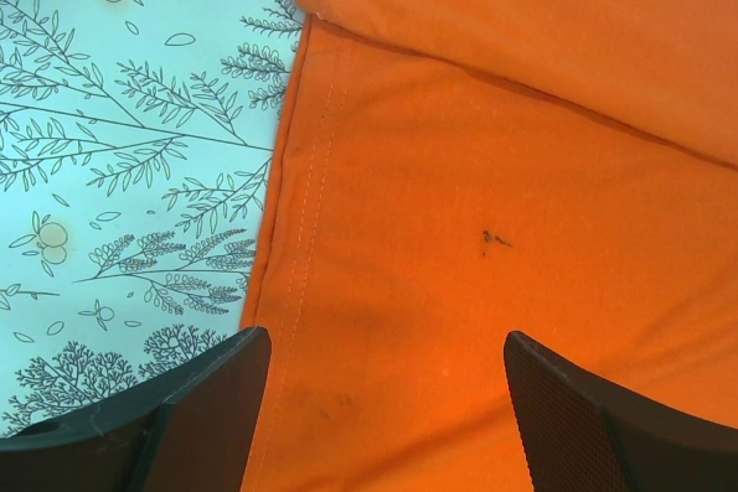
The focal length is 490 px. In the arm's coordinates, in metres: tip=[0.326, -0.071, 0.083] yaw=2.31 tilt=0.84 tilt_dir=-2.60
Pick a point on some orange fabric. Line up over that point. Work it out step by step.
Orange fabric: at (640, 258)
Where the gripper would land: (352, 314)
Gap right in the picture ~ 0.142 m
Gap up in the picture ~ 0.025 m
Picture right, in the arm's axes = (cos(yaw), sin(yaw)) = (cos(2.31), sin(2.31)) = (-0.674, 0.739)
Picture up, in the arm's axes = (-sin(yaw), cos(yaw)) = (-0.739, -0.674)
Move = gap right * picture right + gap up * picture up = 0.142 * (-0.674, 0.739) + 0.025 * (-0.739, -0.674) = (-0.114, 0.088) m
Target = tip + move = (0.326, -0.071) + (-0.114, 0.088) = (0.212, 0.017) m
Distance to move = sqrt((-0.114)**2 + 0.088**2) = 0.144 m
Already lined up (within 0.02 m)? 0.144 >= 0.02, so no
